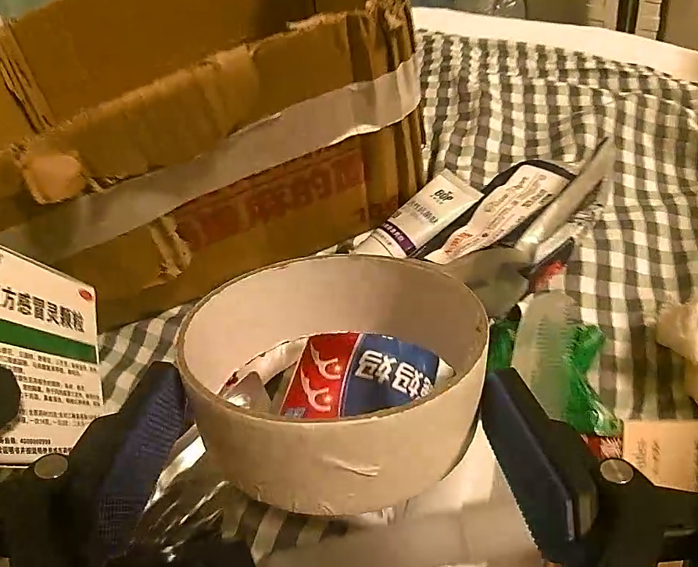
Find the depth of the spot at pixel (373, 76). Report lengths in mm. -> 203 millimeters
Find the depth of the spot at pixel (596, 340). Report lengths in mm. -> 210 millimeters
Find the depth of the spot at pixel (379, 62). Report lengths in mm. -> 197 millimeters
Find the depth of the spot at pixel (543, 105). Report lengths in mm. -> 333 millimeters
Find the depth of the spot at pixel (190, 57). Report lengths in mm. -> 362 millimeters
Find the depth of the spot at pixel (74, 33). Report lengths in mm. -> 298 millimeters
